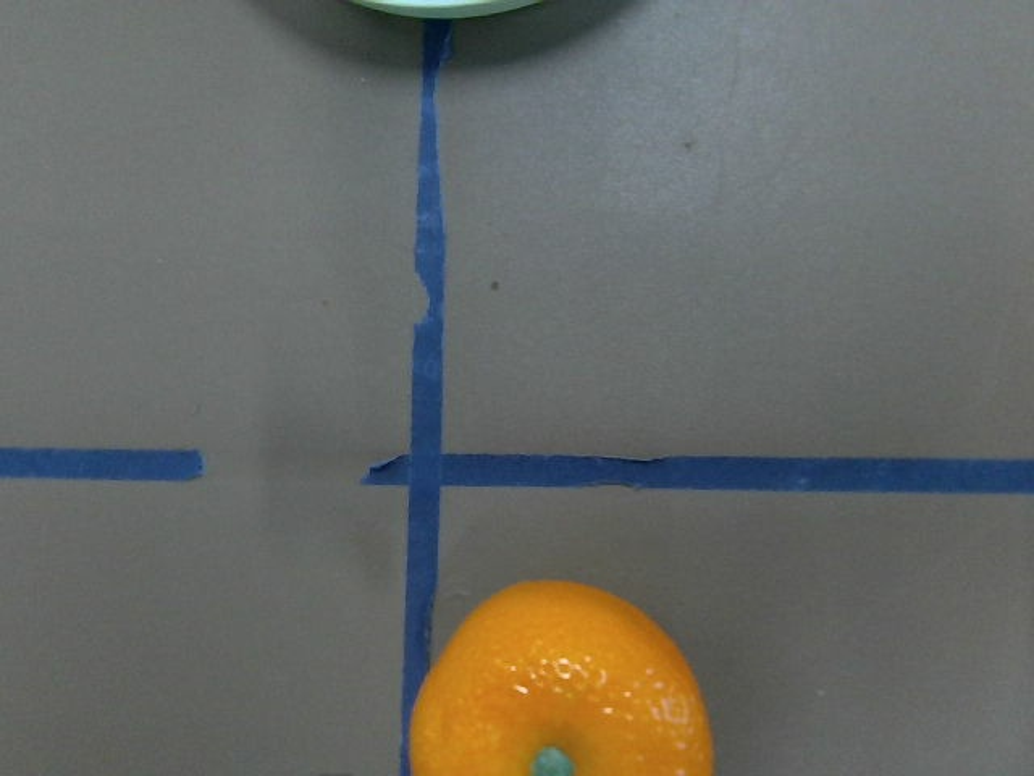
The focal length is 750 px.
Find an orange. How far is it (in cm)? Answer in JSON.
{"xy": [561, 666], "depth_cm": 17.1}
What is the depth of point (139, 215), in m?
0.248
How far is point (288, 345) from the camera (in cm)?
23.9
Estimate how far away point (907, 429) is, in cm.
21.8
